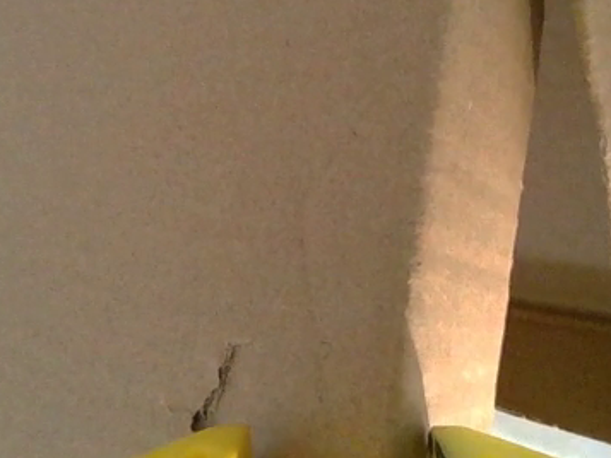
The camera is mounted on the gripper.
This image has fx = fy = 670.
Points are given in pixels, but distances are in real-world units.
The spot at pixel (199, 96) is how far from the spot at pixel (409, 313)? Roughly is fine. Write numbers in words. Six centimetres
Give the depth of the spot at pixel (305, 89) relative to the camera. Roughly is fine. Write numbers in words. Eleven centimetres
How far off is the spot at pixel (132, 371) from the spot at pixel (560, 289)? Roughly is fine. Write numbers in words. Fourteen centimetres
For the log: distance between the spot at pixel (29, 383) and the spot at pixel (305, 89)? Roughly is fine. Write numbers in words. Ten centimetres
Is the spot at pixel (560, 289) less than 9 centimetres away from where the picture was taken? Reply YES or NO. NO
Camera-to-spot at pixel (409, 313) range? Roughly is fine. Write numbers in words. Nine centimetres
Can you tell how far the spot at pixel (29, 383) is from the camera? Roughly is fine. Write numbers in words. Fifteen centimetres
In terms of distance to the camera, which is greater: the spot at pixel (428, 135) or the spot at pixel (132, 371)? The spot at pixel (132, 371)
